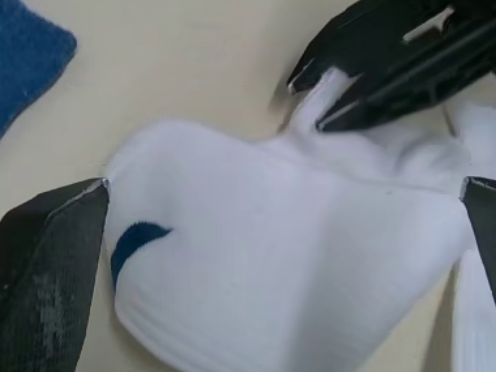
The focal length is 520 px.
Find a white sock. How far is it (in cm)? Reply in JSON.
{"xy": [281, 252], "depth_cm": 16.7}
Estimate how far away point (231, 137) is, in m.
0.19
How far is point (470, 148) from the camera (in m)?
0.21
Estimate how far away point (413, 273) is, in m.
0.15
